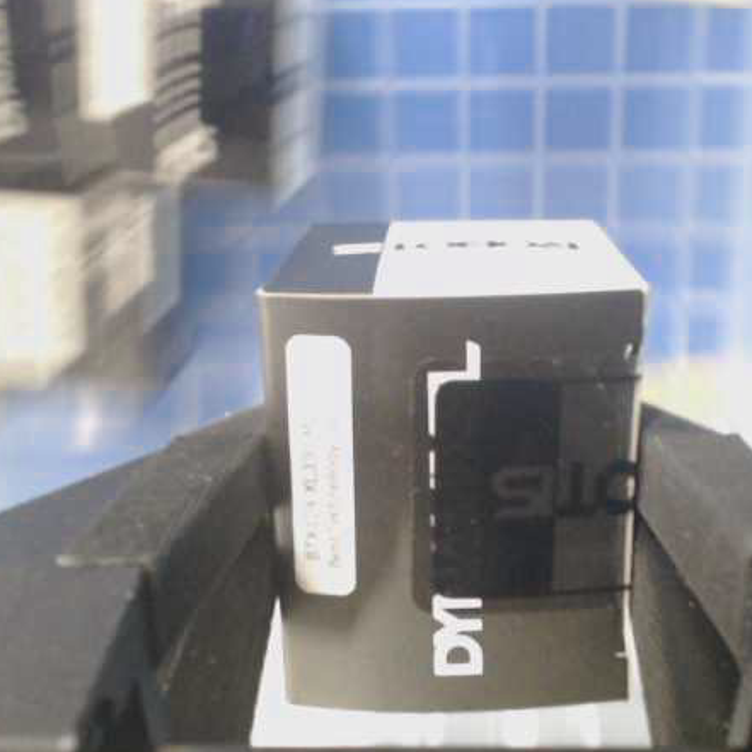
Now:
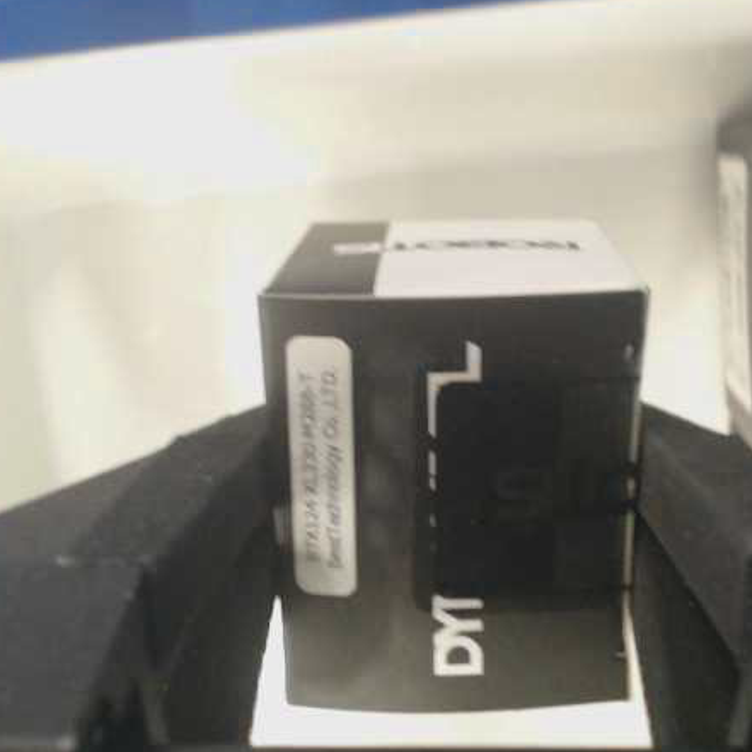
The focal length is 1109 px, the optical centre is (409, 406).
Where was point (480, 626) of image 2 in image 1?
moved
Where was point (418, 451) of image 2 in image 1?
moved
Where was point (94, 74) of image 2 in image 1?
hidden
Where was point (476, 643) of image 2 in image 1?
moved
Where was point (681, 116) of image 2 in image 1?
hidden
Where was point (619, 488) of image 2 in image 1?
moved
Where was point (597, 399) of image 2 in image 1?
moved
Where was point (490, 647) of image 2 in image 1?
moved
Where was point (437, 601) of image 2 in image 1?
moved
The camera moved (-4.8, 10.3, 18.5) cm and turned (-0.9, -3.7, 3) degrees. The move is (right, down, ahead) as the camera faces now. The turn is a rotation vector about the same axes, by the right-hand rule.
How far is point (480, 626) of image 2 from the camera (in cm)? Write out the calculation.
Same point in image 1: it moved, so can't triangulate
Depth by eye ≈ 13.7 cm
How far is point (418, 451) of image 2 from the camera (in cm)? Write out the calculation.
Same point in image 1: it moved, so can't triangulate
Depth by eye ≈ 13.0 cm
